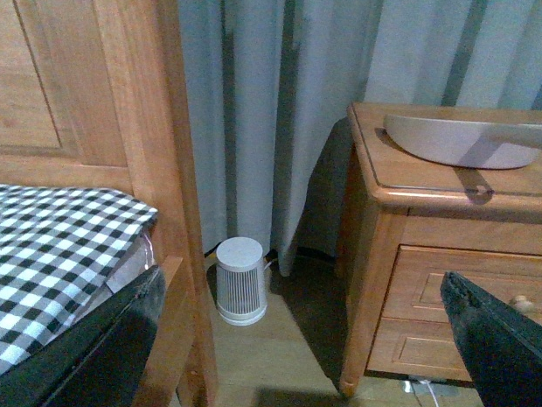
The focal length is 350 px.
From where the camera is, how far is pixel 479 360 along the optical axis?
86 millimetres

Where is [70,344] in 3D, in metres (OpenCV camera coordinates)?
(-0.041, 0.029, 0.070)

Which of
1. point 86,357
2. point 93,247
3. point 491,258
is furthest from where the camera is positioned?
point 491,258

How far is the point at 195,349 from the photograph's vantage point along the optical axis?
1.754 ft

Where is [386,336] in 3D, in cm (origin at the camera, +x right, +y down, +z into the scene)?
(19.2, 22.0, 57.3)

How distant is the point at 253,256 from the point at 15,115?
55.4 cm

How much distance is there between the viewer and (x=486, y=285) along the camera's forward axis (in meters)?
0.472

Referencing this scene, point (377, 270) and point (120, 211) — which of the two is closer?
point (120, 211)

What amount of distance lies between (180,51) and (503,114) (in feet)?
2.130

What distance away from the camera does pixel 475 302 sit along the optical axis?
87mm

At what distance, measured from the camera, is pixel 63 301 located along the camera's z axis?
24.8 centimetres

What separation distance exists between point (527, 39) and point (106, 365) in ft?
2.818

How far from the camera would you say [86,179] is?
40.4 cm

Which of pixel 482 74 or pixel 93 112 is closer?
pixel 93 112

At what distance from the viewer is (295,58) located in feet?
2.423

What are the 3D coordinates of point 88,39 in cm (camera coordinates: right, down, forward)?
(-17.2, -15.4, 32.8)

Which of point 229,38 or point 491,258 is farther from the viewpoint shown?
point 229,38

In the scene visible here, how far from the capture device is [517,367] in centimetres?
7.5

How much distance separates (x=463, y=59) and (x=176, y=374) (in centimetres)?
76.3

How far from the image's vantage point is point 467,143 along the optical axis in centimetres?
45.4

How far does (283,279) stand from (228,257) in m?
0.261

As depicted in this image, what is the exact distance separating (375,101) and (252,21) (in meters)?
0.305

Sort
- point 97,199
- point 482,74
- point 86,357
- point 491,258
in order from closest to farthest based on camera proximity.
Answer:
point 86,357 < point 97,199 < point 491,258 < point 482,74
